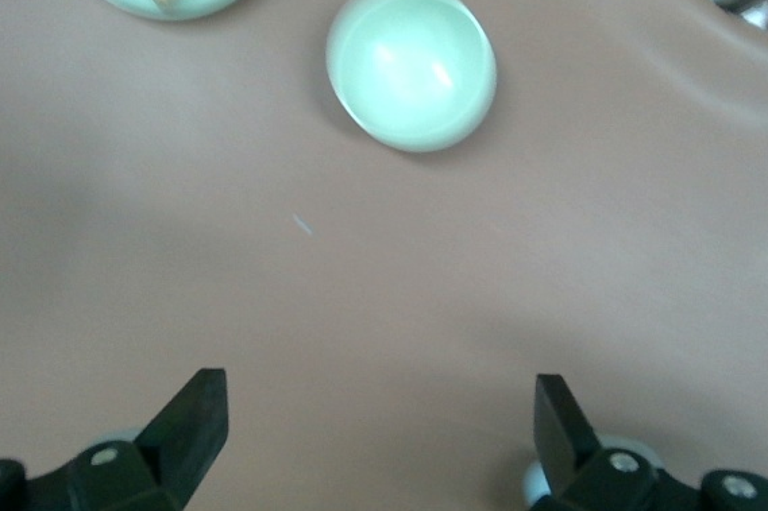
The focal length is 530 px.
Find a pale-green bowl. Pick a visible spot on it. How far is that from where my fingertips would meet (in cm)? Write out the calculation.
Where the fingertips would meet: at (381, 401), depth ≈ 16.4 cm
Pale-green bowl: at (410, 64), depth ≈ 48.0 cm
Forward = object depth - fingertip depth = 48.0 - 16.4 = 31.6 cm
Right of the fingertips ≈ 0.7 cm
Down from the fingertips ≈ -19.1 cm
Total distance = √(forward² + right² + down²) = √(31.6² + 0.7² + (-19.1)²) = 36.9 cm
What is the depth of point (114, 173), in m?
0.475
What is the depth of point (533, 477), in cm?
46.8
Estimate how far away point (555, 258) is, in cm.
50.2
